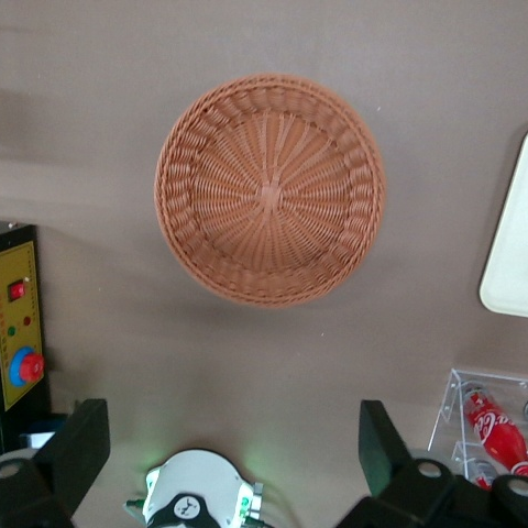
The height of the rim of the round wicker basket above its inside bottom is 5 cm.
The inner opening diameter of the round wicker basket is 28 cm.
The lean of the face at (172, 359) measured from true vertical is 90°.
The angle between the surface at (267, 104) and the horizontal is 51°.
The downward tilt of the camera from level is 73°.
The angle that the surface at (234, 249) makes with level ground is 2°.
